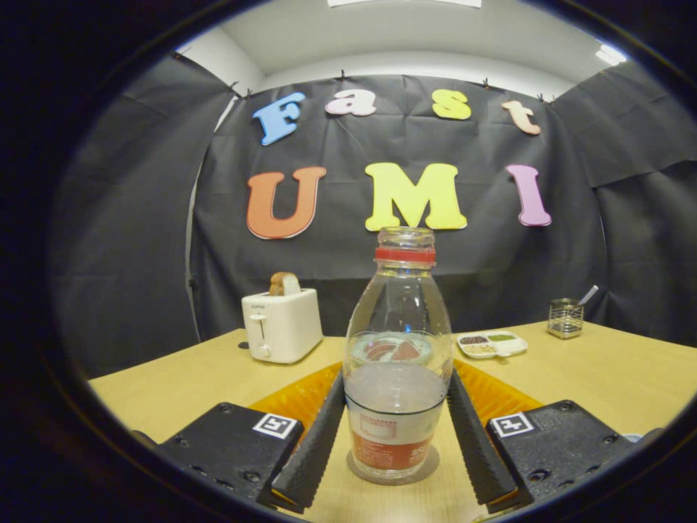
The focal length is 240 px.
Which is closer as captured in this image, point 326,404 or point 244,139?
point 326,404

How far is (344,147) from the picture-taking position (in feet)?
2.701

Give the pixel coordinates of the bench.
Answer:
[621, 370]

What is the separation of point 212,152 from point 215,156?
4.9cm

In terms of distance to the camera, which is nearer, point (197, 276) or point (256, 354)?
point (256, 354)

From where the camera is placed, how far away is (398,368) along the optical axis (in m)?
0.093

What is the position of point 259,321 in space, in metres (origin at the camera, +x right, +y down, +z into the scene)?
(-0.185, 0.134, 0.446)

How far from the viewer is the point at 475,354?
38.9cm

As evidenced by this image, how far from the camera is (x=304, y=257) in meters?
0.768

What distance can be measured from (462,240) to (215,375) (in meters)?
0.789

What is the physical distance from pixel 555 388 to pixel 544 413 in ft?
1.017

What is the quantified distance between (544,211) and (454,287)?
0.527 metres

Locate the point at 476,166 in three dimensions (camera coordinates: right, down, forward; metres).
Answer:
(0.462, -0.423, 0.738)

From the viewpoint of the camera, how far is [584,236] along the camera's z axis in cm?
62.0

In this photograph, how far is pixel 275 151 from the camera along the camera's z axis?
0.867m

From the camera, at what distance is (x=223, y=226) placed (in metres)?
0.825

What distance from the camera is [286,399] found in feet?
0.309

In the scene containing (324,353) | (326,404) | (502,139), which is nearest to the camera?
(326,404)
